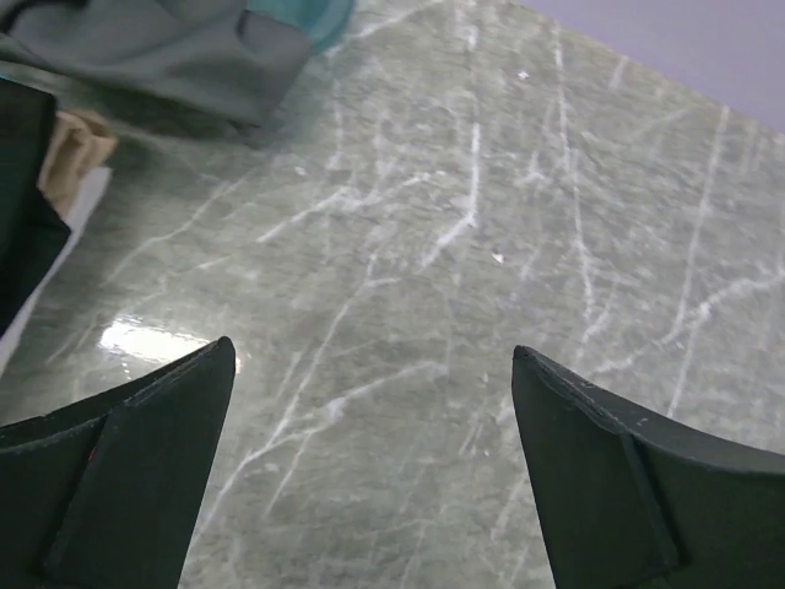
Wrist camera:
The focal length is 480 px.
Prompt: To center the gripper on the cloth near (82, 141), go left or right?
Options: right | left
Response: left

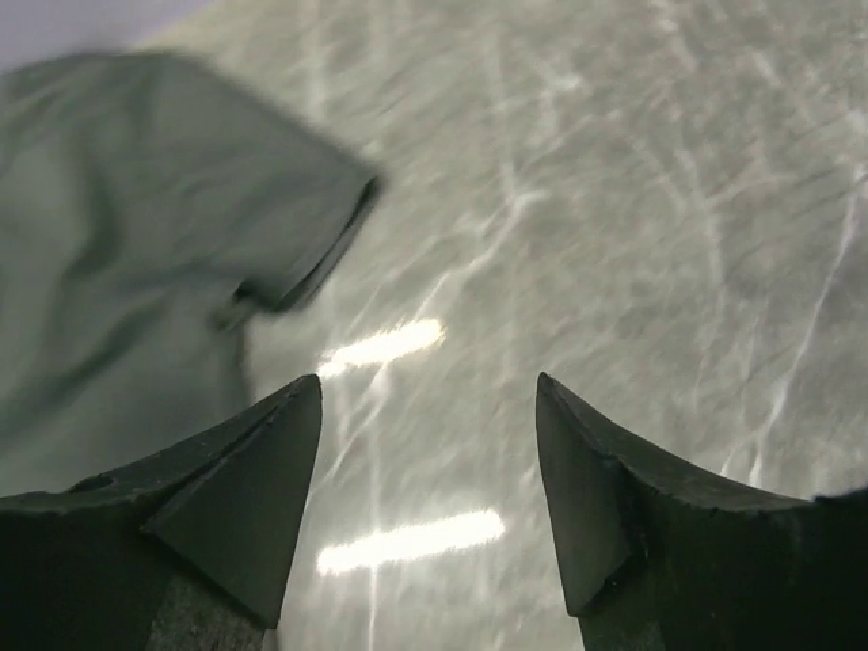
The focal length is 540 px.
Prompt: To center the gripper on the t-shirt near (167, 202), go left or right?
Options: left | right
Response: left

